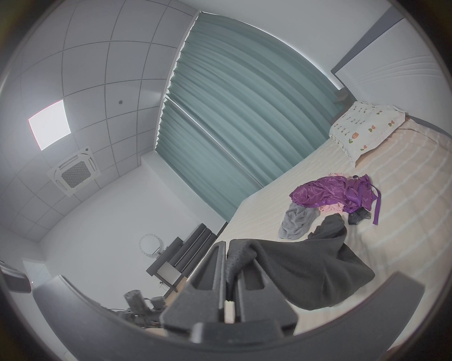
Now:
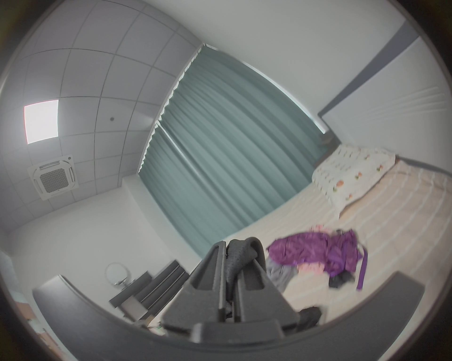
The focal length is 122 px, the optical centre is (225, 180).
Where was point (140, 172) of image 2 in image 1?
[156, 147]
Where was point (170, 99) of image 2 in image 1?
[175, 71]
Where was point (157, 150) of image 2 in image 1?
[170, 123]
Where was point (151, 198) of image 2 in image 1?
[172, 170]
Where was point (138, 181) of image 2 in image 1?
[156, 156]
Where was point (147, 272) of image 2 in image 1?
[177, 238]
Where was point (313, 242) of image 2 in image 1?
[332, 185]
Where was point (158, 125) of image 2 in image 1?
[167, 99]
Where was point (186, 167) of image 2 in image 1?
[203, 134]
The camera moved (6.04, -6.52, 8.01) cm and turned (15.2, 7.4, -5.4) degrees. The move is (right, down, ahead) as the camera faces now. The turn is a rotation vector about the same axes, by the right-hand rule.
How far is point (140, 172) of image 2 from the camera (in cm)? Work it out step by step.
In image 1: (156, 147)
Lens distortion: too large to triangulate
Estimated depth ≈ 287.8 cm
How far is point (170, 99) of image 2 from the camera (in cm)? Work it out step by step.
In image 1: (175, 71)
Lens distortion: too large to triangulate
Estimated depth ≈ 187.6 cm
